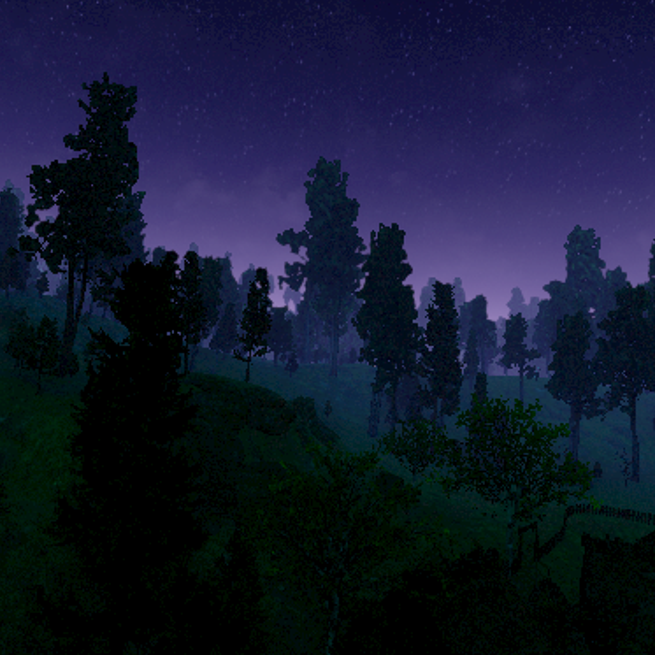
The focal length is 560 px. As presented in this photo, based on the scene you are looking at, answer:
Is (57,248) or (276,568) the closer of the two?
(276,568)

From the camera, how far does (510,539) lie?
52.1m

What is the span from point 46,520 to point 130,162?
159ft

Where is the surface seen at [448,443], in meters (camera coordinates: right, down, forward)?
(10.90, 10.18, 54.13)

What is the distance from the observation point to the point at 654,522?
79.6m

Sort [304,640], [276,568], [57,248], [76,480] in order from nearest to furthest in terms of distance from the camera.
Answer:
[276,568] → [304,640] → [76,480] → [57,248]

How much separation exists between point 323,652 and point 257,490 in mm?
18799

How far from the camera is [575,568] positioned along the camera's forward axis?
6329cm

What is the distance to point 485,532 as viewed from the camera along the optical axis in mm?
68331

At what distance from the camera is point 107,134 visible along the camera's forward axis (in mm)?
74786

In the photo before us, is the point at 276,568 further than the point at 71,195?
No

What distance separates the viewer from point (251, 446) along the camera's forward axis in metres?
70.1

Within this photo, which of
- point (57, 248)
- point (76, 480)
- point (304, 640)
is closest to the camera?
point (304, 640)

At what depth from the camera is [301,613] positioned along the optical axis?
4563 cm

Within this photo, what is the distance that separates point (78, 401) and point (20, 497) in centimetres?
1236

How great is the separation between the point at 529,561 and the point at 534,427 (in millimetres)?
17484

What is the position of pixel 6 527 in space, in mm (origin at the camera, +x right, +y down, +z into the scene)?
(-25843, 15642, 45594)

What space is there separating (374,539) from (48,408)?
42.5 metres

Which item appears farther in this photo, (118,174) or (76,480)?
(118,174)

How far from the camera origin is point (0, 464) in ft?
178

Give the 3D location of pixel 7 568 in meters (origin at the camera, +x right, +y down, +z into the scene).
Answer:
(-23.48, 17.20, 41.99)

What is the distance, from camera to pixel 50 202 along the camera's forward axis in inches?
2835

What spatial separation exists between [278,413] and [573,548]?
3713cm
